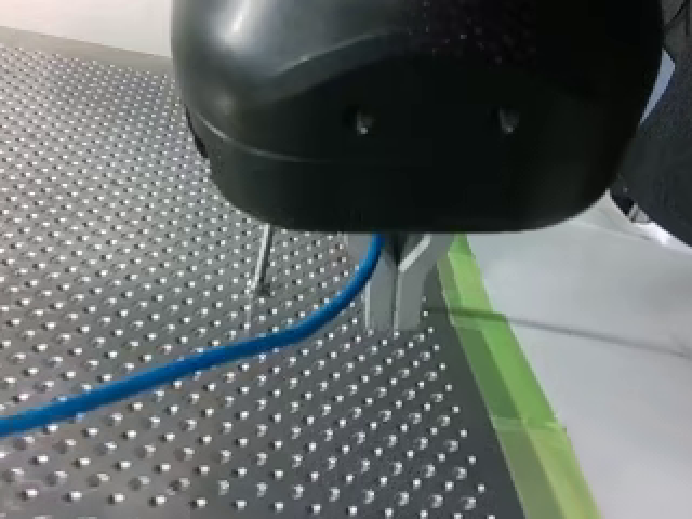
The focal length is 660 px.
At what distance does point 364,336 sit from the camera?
471 millimetres

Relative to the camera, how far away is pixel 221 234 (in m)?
0.536

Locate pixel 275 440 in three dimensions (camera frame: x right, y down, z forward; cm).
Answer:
(-4.0, 10.3, 37.3)

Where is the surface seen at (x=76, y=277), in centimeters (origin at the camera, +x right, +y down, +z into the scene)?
(-18.4, 1.3, 44.9)

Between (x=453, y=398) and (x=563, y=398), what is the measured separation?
89mm

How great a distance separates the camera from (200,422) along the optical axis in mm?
371

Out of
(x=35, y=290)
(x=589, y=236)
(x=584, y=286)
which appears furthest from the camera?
(x=589, y=236)

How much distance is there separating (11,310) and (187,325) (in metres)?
0.106

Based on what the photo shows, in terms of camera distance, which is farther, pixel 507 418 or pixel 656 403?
pixel 656 403

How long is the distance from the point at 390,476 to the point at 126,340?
7.19 inches

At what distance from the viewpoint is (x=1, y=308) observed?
0.410 m

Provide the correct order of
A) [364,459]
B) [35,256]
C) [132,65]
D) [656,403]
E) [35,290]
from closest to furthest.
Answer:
[364,459], [35,290], [35,256], [656,403], [132,65]

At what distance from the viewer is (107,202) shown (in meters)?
0.535

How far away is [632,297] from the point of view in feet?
2.067

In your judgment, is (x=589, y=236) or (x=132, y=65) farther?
(x=132, y=65)

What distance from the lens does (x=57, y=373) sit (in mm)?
377

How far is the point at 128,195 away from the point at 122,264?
0.321ft

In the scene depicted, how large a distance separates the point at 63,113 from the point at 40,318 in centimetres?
31.1

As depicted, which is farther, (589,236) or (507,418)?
(589,236)

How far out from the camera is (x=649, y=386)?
511mm

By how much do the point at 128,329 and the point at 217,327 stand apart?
57 millimetres

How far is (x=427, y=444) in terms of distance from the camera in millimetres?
399

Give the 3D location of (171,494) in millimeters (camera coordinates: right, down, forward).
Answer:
(-88, 119, 329)
